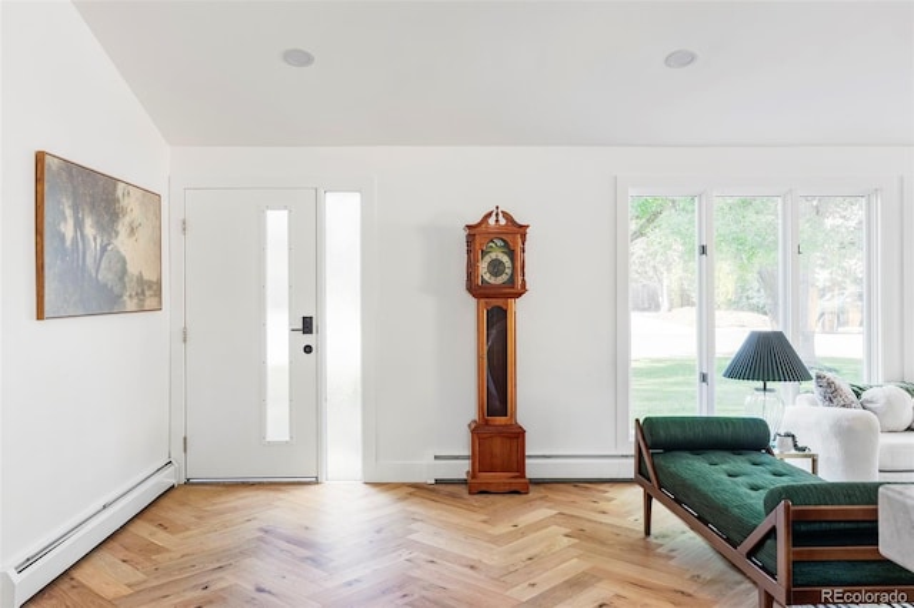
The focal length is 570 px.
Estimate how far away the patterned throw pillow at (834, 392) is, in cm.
326.6
